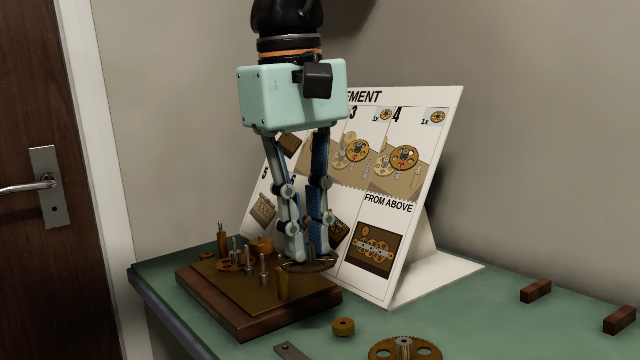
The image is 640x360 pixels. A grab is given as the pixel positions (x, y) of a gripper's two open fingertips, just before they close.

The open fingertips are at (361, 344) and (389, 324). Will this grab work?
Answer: No

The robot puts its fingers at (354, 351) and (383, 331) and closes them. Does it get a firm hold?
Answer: No

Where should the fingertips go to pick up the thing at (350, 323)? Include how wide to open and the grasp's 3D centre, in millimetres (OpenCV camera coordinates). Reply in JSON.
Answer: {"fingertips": [[322, 333], [364, 330]], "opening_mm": 48, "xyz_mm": [27, 176, 580]}

